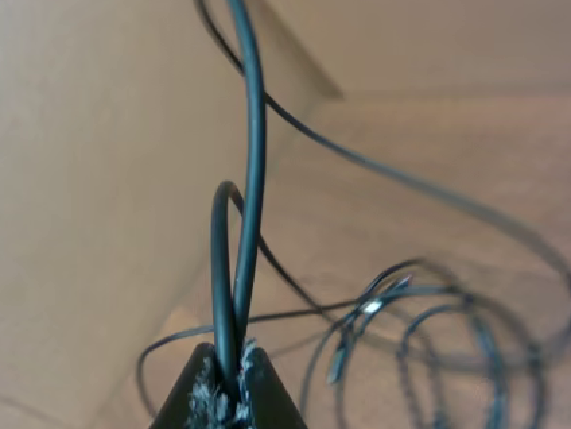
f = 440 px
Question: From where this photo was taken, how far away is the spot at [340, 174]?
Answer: About 54.7 cm from the camera.

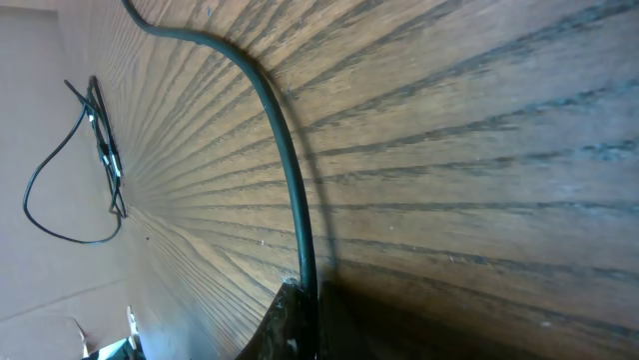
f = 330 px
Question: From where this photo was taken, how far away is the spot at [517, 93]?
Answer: About 4.7 cm from the camera.

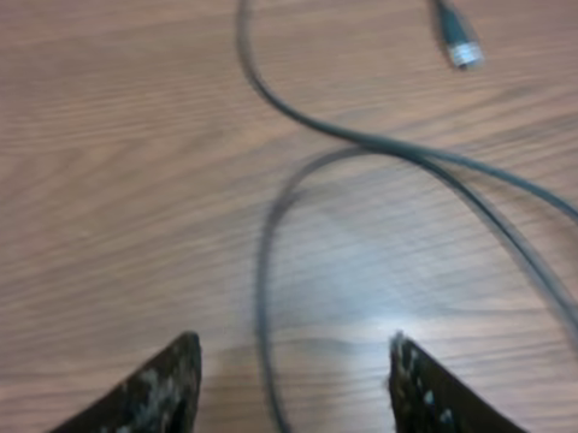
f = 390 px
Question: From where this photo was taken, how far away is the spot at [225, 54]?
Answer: About 25.2 cm from the camera.

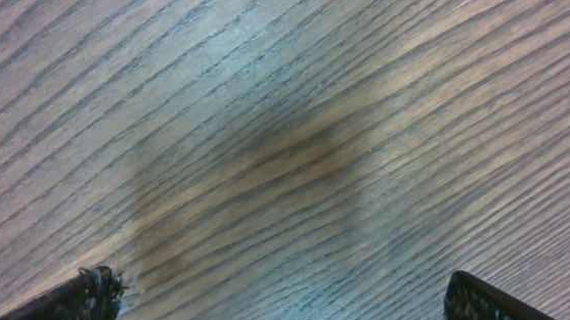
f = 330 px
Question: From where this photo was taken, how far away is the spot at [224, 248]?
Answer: About 14.8 cm from the camera.

